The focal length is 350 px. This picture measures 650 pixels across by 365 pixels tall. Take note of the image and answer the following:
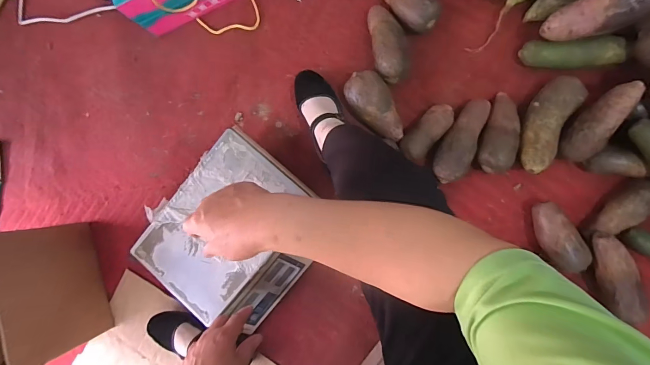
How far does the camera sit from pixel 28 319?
25.20 inches

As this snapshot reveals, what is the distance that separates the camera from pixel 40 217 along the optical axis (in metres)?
0.879

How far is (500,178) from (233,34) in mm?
670

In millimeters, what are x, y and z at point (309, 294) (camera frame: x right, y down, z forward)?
(-34, 251, 780)

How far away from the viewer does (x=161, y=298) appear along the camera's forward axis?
83.4cm

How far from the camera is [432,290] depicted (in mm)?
275

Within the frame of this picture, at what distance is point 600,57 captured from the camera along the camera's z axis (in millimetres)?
656

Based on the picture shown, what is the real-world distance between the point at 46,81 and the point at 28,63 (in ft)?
0.238

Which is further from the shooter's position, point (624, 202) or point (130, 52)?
point (130, 52)

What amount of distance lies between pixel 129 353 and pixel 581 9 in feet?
3.900

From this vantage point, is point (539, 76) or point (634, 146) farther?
point (539, 76)

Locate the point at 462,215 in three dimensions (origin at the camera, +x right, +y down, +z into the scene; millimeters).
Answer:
(297, 70, 752)

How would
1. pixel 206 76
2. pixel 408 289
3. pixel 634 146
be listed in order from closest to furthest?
pixel 408 289
pixel 634 146
pixel 206 76

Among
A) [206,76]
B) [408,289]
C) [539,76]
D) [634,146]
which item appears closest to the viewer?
[408,289]

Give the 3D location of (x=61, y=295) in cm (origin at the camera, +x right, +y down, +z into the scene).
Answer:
(-52.6, 22.4, 69.5)

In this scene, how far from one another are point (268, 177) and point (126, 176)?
0.395m

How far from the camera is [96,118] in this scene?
0.870m

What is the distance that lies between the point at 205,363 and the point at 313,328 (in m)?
0.413

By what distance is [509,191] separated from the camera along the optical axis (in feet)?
2.374

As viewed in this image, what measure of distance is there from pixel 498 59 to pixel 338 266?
2.160 feet

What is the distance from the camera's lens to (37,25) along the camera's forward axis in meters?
0.898

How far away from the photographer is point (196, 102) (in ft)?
2.693

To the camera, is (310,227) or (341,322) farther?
(341,322)
